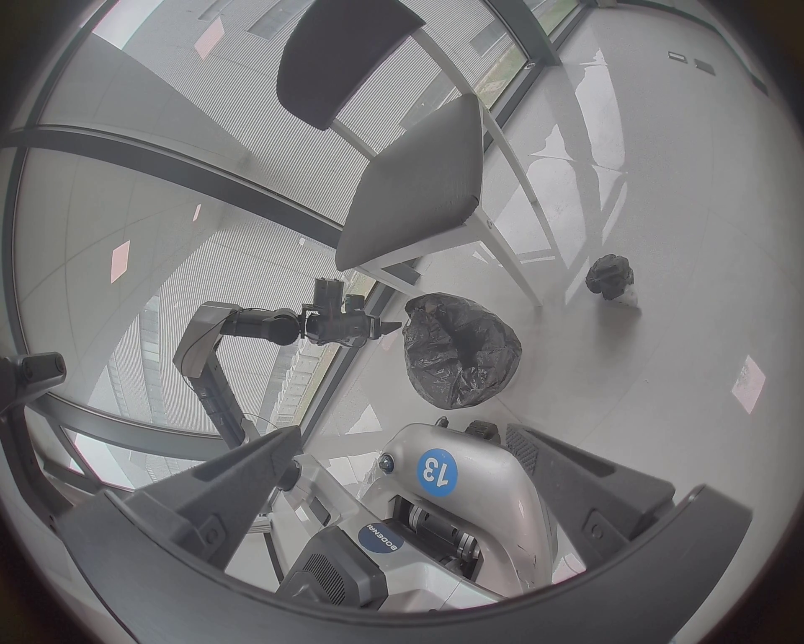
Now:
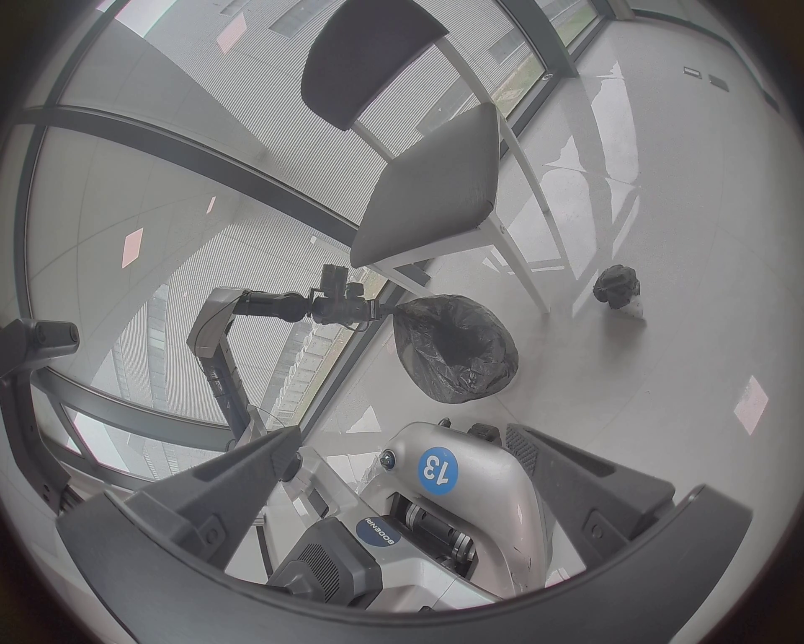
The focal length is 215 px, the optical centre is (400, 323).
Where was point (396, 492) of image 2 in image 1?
[397, 495]
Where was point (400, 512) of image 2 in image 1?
[403, 515]
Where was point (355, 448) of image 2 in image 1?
[356, 449]
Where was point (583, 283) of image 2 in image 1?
[574, 271]
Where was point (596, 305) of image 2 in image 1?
[589, 296]
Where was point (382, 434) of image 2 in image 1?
[383, 433]
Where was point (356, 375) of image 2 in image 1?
[352, 377]
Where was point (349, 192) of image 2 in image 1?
[331, 192]
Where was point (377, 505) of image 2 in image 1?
[379, 508]
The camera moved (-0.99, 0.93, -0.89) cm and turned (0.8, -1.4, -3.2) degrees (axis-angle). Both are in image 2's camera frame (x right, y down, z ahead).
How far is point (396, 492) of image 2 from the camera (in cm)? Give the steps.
Same point in image 1: (397, 495)
Lens distortion: too large to triangulate
Depth ≈ 43.3 cm
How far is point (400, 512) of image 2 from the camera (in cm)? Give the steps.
Same point in image 1: (403, 515)
Lens distortion: too large to triangulate
Depth ≈ 42.5 cm
